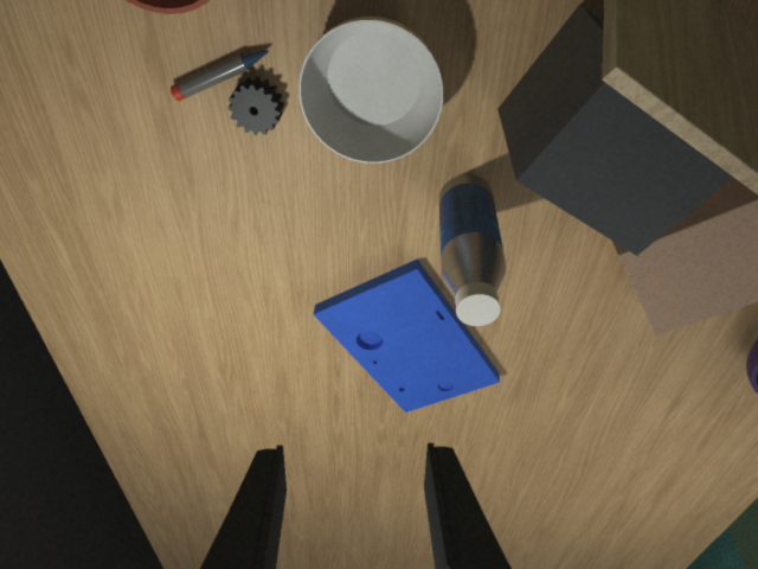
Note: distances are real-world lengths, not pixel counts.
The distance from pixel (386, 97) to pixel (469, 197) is 10 cm.
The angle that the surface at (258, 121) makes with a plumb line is 89°.
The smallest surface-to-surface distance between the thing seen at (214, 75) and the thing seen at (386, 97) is 4 cm.
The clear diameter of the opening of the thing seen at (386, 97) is 10 cm.
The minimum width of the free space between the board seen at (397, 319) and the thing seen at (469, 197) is 6 cm.
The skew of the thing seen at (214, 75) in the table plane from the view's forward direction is 63°.
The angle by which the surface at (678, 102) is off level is 70°.
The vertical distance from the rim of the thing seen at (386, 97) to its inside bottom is 3 cm.
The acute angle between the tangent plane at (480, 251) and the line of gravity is 21°.
